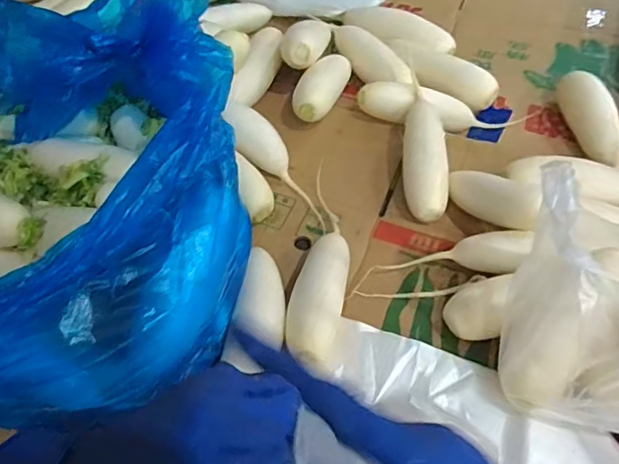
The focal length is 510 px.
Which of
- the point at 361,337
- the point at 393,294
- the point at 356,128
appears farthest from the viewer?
the point at 356,128

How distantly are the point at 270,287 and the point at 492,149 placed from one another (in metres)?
0.418

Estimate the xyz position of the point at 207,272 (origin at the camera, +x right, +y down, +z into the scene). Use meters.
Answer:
(-0.100, 0.039, 0.481)

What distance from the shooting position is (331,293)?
589 mm

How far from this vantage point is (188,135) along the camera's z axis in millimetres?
511

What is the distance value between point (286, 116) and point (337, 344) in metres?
0.410

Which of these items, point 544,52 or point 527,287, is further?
point 544,52

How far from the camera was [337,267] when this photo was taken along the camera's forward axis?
611 millimetres

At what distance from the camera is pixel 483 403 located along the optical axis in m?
0.542

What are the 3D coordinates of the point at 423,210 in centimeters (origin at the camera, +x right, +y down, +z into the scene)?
(14.2, -2.8, 69.2)

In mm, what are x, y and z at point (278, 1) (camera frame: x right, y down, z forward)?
(-67, -457, 1005)

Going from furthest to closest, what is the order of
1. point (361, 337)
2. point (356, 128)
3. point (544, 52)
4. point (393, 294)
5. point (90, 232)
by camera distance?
point (544, 52) > point (356, 128) > point (393, 294) > point (361, 337) > point (90, 232)

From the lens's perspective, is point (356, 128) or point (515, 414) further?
point (356, 128)

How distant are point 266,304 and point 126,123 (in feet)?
1.133

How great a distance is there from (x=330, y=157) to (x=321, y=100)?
0.276 feet

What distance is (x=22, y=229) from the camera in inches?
20.34

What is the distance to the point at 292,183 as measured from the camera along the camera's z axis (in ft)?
2.394

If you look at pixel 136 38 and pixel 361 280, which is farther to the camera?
pixel 361 280

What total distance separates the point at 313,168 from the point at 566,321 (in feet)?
1.280

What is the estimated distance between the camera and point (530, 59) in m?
0.960

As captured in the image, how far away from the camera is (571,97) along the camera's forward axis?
2.759ft

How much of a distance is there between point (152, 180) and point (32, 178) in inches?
10.04

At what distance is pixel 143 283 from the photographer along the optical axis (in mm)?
451
